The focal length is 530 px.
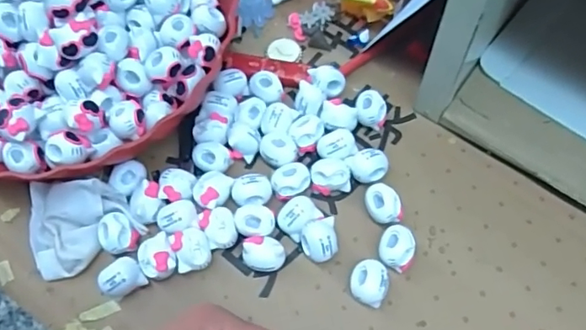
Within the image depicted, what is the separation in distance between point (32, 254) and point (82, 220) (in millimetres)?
41

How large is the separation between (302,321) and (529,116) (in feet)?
0.673

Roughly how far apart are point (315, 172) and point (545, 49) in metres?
0.195

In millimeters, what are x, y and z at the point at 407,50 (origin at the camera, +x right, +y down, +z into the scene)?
(86, -86, 396)

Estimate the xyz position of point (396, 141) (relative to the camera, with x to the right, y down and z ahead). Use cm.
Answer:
(7.2, -1.7, 37.0)

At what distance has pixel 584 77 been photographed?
37.4 cm

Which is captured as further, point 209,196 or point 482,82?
point 482,82

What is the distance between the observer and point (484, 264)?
325 mm

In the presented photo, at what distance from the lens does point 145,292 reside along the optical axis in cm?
32.2

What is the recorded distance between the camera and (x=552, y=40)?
1.263 feet

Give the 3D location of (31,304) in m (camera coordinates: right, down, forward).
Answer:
(-0.162, 0.086, 0.326)

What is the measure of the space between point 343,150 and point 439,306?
0.372ft

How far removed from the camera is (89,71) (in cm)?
32.4

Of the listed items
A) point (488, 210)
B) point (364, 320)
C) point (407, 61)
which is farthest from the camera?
point (407, 61)

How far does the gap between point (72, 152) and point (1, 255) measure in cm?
9.1

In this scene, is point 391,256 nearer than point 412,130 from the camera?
Yes

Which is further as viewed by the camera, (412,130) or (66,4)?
(412,130)

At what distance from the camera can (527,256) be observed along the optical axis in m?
0.329

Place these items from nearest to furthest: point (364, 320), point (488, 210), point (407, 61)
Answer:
point (364, 320) < point (488, 210) < point (407, 61)

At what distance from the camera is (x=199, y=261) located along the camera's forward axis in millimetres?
314

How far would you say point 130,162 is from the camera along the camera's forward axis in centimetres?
34.0

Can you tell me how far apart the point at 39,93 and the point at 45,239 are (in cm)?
10.0

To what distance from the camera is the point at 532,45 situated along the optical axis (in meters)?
0.381
